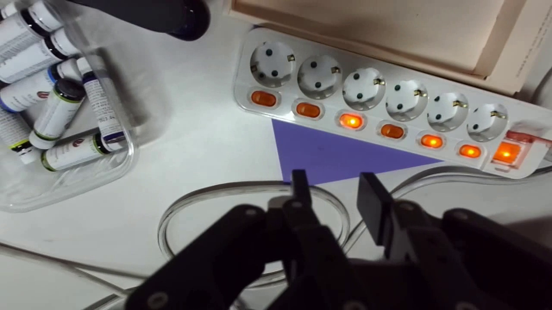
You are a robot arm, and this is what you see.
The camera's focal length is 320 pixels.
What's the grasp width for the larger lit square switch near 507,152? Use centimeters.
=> 2 centimeters
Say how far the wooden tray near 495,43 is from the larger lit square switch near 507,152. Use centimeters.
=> 11 centimeters
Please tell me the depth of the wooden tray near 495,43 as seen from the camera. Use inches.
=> 12 inches
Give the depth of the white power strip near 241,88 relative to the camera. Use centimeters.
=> 28 centimeters
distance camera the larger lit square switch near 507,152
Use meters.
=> 0.32 meters
